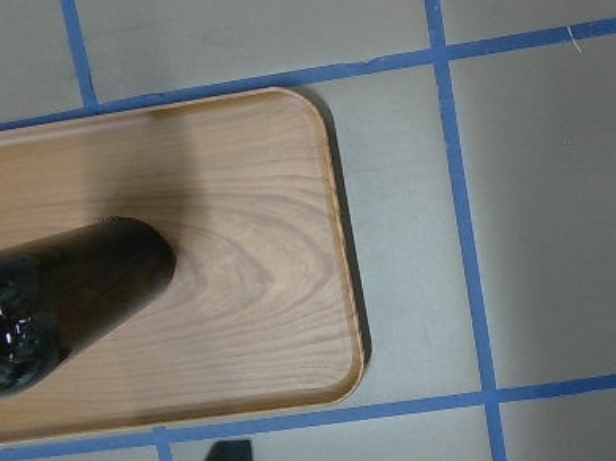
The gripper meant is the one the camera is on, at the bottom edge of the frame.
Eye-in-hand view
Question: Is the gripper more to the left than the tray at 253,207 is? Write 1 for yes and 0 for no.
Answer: 0

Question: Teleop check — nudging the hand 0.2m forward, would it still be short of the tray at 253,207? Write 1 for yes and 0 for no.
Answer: 1

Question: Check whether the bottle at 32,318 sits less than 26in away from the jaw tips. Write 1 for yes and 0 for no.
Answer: 1

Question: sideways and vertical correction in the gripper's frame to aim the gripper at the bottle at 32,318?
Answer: left by 0.200m; down by 0.025m

